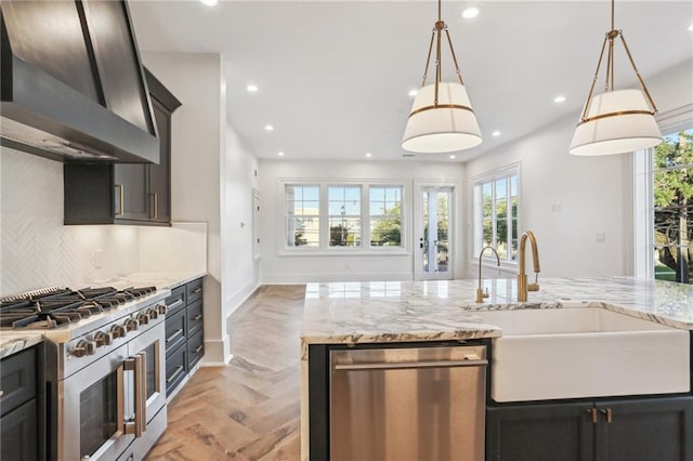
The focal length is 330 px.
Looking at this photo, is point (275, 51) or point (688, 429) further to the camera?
point (275, 51)

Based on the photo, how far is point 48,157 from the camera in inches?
78.0

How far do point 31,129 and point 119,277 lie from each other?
5.20 feet

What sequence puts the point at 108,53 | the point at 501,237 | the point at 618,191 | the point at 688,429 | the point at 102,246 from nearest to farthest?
1. the point at 688,429
2. the point at 108,53
3. the point at 102,246
4. the point at 618,191
5. the point at 501,237

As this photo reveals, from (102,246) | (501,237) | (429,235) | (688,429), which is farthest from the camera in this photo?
(429,235)

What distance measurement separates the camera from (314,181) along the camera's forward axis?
25.3 ft

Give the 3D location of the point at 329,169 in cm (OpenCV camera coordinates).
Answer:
(-39, -142, 773)

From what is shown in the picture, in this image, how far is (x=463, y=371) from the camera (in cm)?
123

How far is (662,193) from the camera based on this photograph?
3711 millimetres

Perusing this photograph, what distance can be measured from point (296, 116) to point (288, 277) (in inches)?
156

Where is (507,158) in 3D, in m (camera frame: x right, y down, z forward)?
(3.05, -1.37, 6.35)

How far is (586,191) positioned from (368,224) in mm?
4390

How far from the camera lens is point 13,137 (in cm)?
161

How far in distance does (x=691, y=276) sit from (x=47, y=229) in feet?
18.3

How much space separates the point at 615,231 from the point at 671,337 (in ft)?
11.4

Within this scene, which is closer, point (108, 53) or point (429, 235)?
point (108, 53)

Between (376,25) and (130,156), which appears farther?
(376,25)

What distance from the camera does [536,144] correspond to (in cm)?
547

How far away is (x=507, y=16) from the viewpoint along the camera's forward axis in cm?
255

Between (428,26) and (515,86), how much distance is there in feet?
5.57

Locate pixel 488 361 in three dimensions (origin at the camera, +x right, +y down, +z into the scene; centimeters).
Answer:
(54, 50, 126)

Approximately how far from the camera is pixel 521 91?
156 inches

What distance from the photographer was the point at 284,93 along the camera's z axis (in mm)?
3969
